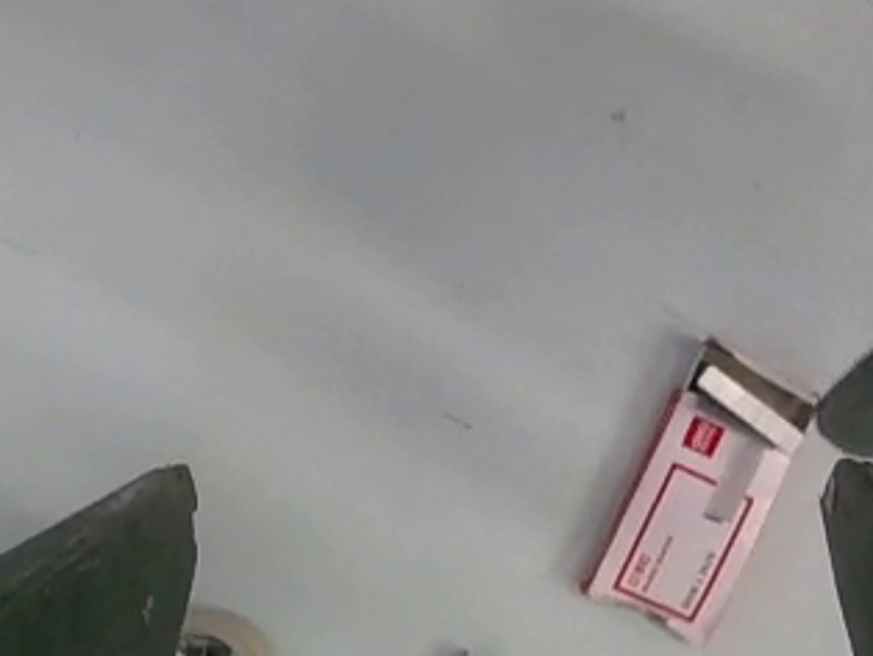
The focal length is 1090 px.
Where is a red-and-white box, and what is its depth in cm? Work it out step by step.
Position in the image: (735, 426)
Opposite edges: (647, 613), (758, 374)
Size in the image = sqrt((758 - 647)**2 + (613 - 374)**2) = 264 px
Physical size ~ 8.0 cm
Depth = focal length * physical size / size in the image = 1090 * 8.0 / 264 = 33.0 cm
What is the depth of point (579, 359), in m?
0.324
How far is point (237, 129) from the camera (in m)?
0.319
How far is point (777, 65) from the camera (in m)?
0.321
